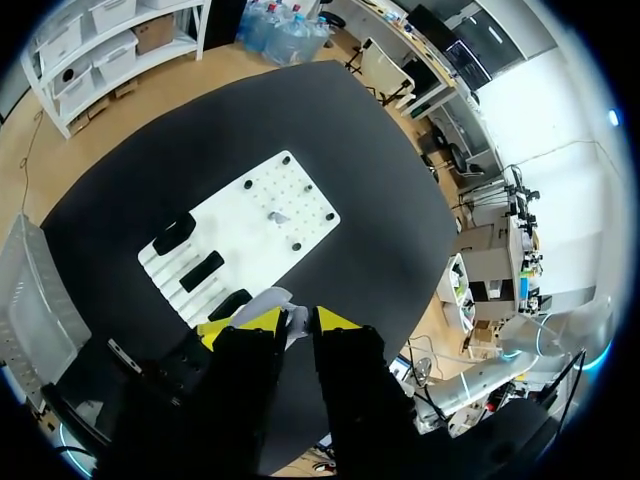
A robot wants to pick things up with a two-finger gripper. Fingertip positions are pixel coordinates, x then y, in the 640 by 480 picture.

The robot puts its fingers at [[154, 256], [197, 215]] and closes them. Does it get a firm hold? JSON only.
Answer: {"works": true}

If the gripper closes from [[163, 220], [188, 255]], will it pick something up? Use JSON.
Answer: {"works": true}

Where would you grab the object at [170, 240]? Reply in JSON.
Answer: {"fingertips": [[166, 223], [186, 251]]}

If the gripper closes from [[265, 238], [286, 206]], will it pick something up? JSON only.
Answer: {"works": true}

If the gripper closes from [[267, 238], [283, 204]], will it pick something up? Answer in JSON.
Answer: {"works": true}

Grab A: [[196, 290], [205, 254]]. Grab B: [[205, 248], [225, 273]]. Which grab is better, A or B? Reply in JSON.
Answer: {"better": "B", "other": "finger_hits_object"}

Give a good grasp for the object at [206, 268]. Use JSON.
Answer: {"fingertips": [[192, 259], [211, 284]]}

